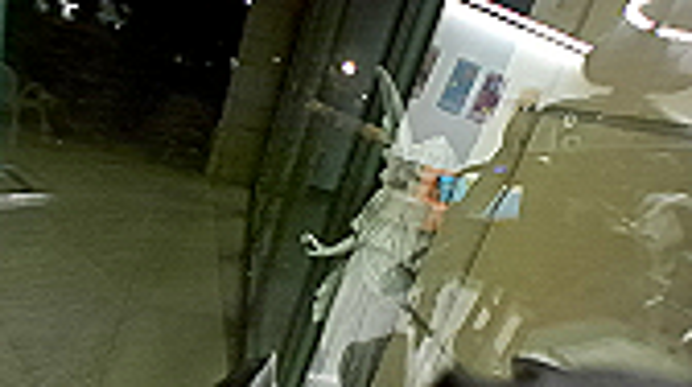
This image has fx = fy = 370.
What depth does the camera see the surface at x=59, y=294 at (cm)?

175.7

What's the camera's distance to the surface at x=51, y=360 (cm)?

139.7

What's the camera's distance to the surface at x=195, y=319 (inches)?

74.9

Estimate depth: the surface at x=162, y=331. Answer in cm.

174.1

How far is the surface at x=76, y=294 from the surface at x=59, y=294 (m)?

0.064

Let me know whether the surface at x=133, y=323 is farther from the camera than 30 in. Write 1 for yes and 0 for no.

1

